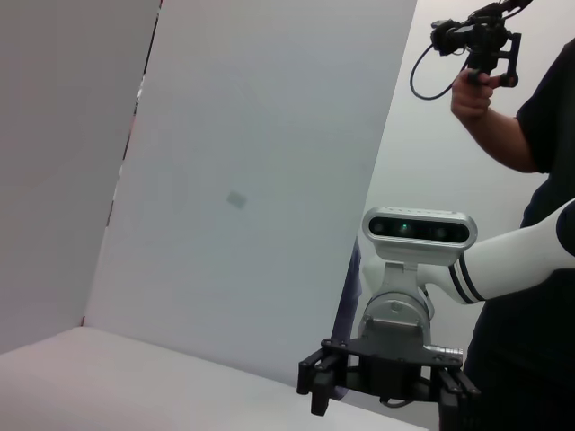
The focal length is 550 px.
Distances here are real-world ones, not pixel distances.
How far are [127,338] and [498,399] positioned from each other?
0.603m

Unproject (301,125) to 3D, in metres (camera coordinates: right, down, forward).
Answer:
(0.032, -0.149, 0.879)

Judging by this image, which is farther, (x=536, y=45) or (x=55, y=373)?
(x=536, y=45)

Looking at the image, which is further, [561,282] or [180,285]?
[180,285]

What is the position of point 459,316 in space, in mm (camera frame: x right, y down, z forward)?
(620, 344, 1918)

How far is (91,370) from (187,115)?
0.421 m

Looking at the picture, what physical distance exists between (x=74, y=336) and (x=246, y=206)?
33.5cm

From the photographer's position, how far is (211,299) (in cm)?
89.8

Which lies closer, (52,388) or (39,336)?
(52,388)

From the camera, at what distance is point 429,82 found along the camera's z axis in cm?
186.4

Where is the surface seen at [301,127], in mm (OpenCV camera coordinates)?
(32, -145, 879)

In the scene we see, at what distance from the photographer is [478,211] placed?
1.827m

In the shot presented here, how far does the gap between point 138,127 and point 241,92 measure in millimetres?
182

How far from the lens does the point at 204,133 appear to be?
901 mm

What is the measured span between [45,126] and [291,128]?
36.6cm

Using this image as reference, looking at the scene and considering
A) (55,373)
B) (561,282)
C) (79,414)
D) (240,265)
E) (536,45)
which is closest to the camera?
(79,414)

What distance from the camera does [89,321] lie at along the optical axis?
3.029 feet

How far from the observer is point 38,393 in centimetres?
63.4

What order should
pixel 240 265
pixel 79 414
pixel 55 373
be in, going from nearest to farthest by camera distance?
pixel 79 414 → pixel 55 373 → pixel 240 265

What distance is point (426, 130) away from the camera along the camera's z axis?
1.844 meters

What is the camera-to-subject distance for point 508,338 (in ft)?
2.834

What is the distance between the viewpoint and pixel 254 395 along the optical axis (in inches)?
30.99

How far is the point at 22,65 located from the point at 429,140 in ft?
4.774
